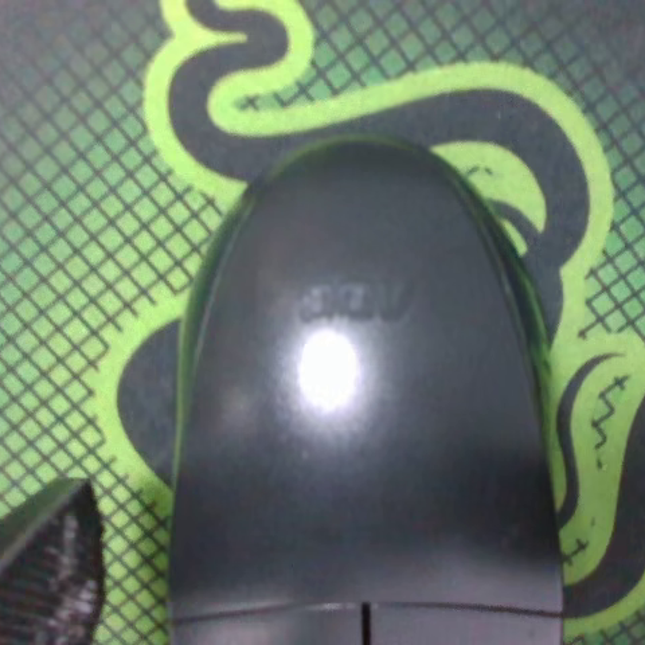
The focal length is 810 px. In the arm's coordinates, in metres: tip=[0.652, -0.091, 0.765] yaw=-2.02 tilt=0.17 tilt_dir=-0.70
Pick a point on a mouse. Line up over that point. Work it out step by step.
Mouse: at (362, 403)
Going straight down, the gripper lands at: (398, 535)
Error right in the picture ≈ -0.006 m
Error up in the picture ≈ 0.024 m
Picture right, in the arm's axes = (cos(yaw), sin(yaw)) = (cos(-2.02), sin(-2.02)) = (-0.434, -0.901)
Picture up, in the arm's axes = (-sin(yaw), cos(yaw)) = (0.901, -0.434)
Move = error right × picture right + error up × picture up = -0.006 × (-0.434, -0.901) + 0.024 × (0.901, -0.434) = (0.024, -0.005) m
New position = tip + move = (0.652, -0.091) + (0.024, -0.005) = (0.676, -0.096) m
Length of the move = √(0.024² + (-0.005)²) = 0.025 m
Lined up before the move (within 0.02 m)? 0.025 ≥ 0.02, so no
